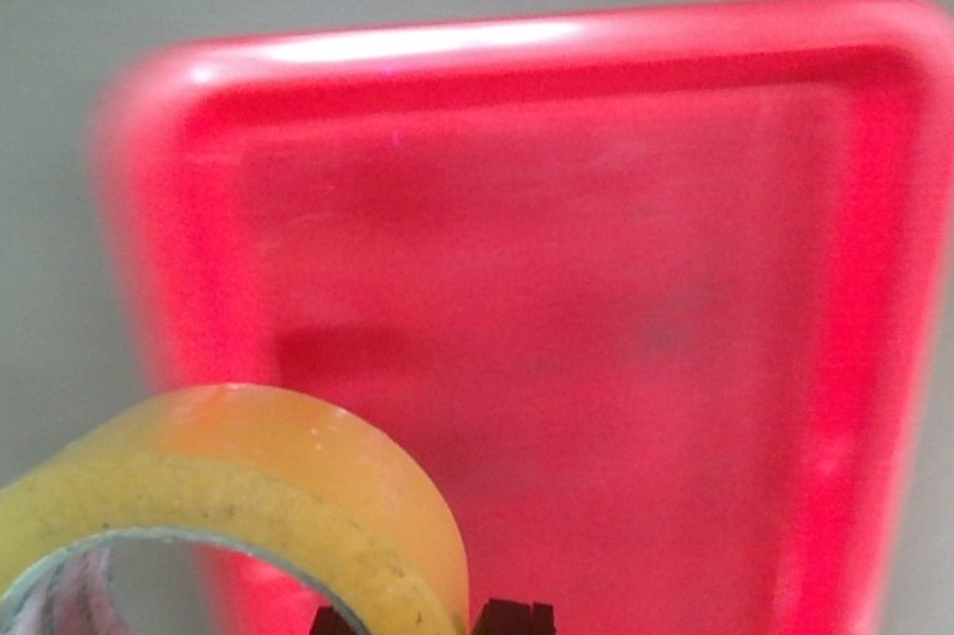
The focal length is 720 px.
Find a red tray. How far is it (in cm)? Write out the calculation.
Position in the image: (612, 256)
Edges: (117, 245), (915, 398)
Apparent size = sqrt((915 - 117)^2 + (398 - 245)^2) = 813 px
Actual size: about 28.6 cm
Distance from the camera = focal length * actual size / apparent size = 720 * 28.6 / 813 = 25.3 cm
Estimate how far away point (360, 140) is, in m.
0.23
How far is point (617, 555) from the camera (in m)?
0.31
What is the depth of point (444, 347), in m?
0.26
